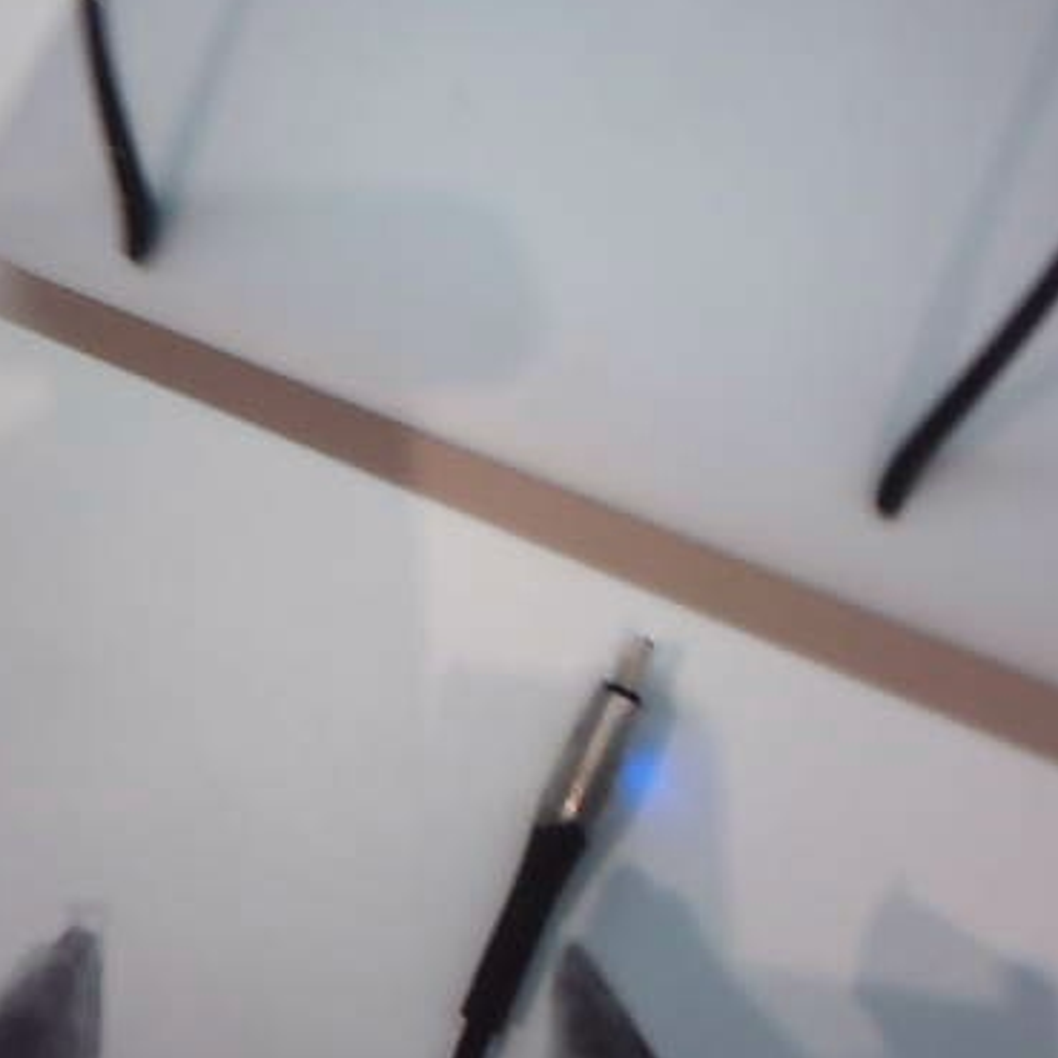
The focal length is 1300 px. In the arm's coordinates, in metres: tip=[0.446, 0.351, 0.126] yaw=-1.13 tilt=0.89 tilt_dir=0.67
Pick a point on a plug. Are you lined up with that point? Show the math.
Plug: pixel (594, 746)
Spot straight below the gripper: (543, 912)
Offset right in the picture ≈ 0.006 m
Offset up in the picture ≈ 0.020 m
Picture right, in the arm's axes = (cos(yaw), sin(yaw)) = (cos(-1.13), sin(-1.13)) = (0.427, -0.904)
Picture up, in the arm's axes = (-sin(yaw), cos(yaw)) = (0.904, 0.427)
Move = offset right × picture right + offset up × picture up = 0.006 × (0.427, -0.904) + 0.020 × (0.904, 0.427) = (0.021, 0.003) m
Goal = tip + move = (0.446, 0.351) + (0.021, 0.003) = (0.467, 0.354) m
Length of the move = √(0.021² + 0.003²) = 0.021 m
Lined up (within 0.02 m)? 0.021 ≥ 0.02, so no
